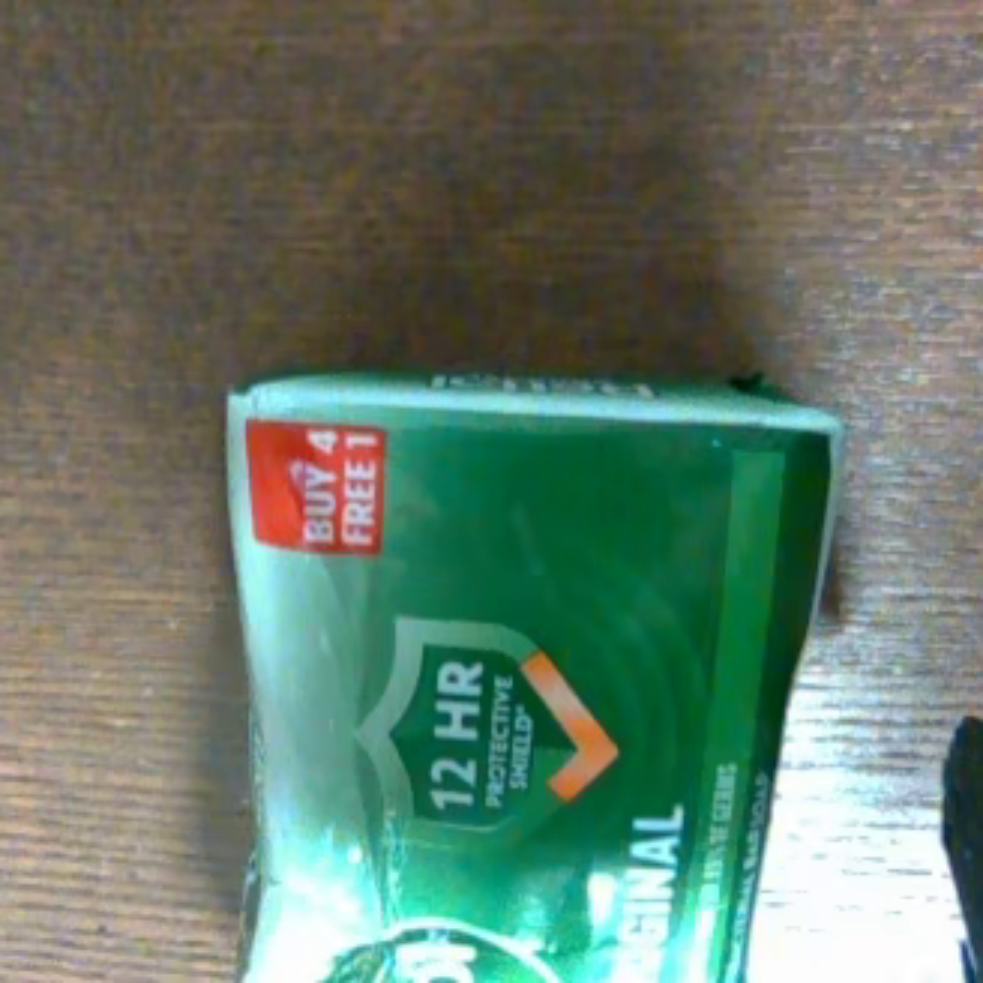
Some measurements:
Is the green packet at (531, 543) to the gripper's left or to its right?
(a) left
(b) right
(b) right

